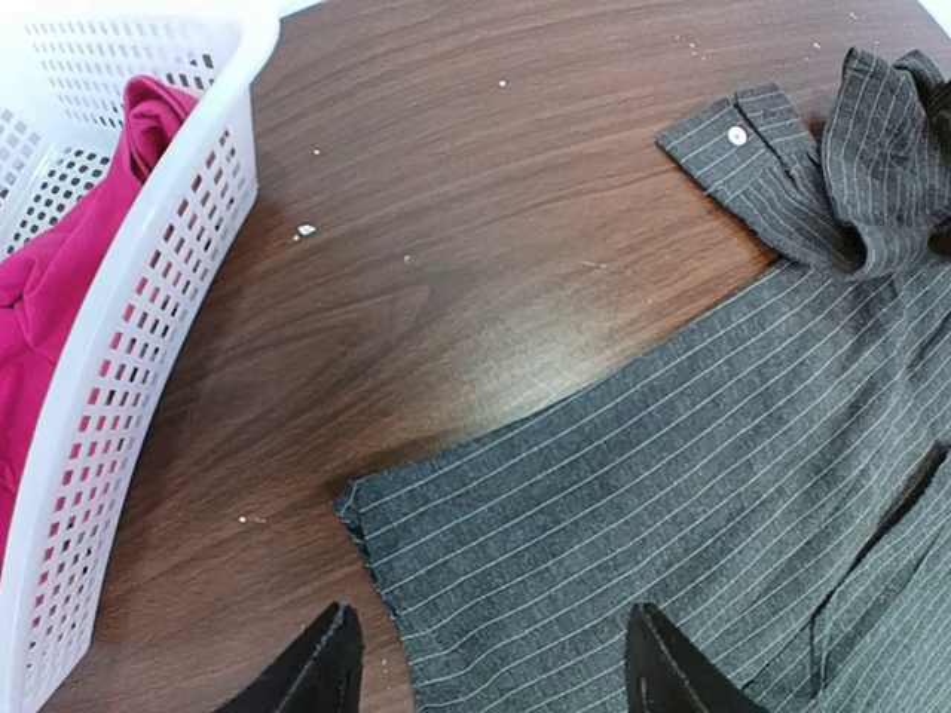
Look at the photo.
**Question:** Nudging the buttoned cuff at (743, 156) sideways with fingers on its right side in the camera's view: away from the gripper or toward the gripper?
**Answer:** toward the gripper

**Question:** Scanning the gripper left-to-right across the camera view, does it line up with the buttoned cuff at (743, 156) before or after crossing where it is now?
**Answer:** after

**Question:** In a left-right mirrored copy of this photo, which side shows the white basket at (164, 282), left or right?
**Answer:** right

